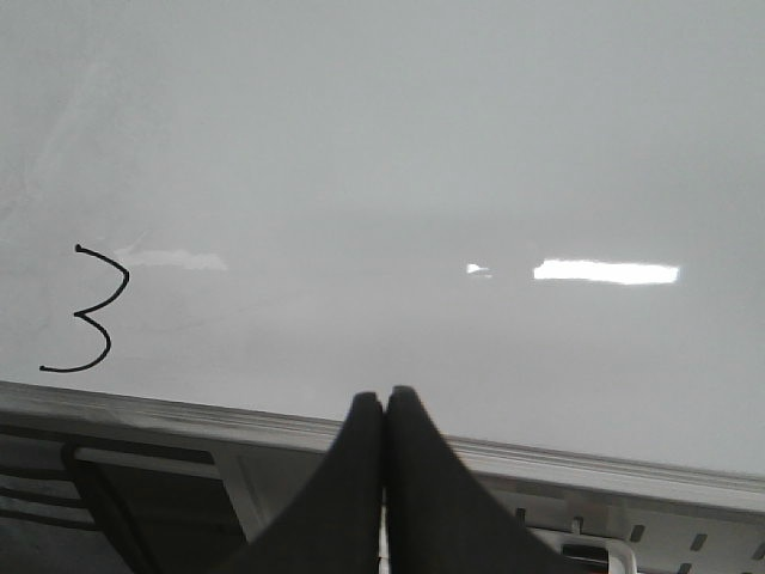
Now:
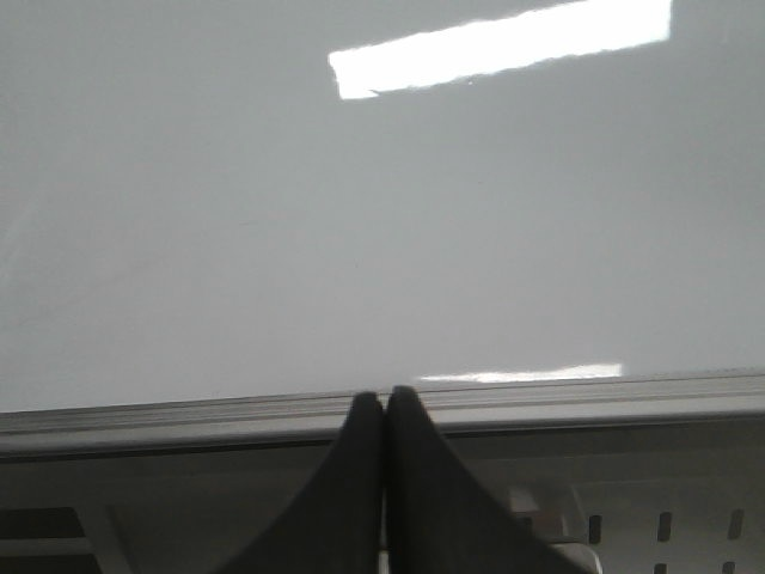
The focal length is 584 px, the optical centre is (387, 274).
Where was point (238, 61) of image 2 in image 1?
[379, 114]
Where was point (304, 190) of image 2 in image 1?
[430, 252]
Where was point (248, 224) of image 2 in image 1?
[376, 275]
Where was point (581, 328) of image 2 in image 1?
[667, 419]
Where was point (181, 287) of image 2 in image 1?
[314, 322]
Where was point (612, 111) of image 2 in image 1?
[743, 223]
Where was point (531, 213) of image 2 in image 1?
[641, 309]
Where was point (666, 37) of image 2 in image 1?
out of view
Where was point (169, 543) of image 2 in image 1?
[281, 483]
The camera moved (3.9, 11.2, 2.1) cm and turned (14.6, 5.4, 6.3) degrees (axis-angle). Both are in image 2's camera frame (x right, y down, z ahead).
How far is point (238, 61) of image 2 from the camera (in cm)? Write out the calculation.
In image 1: (379, 114)
Lens distortion: small
With the camera's turn undone = (379, 114) rotated by (-14.6, -5.4, -6.3) degrees = (316, 271)
Disparity in y = 271 - 61 = 210 px
Pixels from centre = 271 - 274 = -3 px
Depth = (focal length * move down - pixels from centre * move ahead) / disparity = (584 * 11.2 - (-3) * 2.1) / 210 = (6540.8 - (-6.3)) / 210 = 6547.1 / 210 = 31.2 cm
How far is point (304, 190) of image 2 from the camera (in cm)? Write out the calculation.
In image 1: (430, 252)
Lens distortion: small
With the camera's turn undone = (430, 252) rotated by (-14.6, -5.4, -6.3) degrees = (381, 401)
Disparity in y = 401 - 190 = 211 px
Pixels from centre = 401 - 274 = 127 px
Depth = (focal length * move down - pixels from centre * move ahead) / disparity = (584 * 11.2 - 127 * 2.1) / 211 = (6540.8 - 266.7) / 211 = 6274.1 / 211 = 29.7 cm
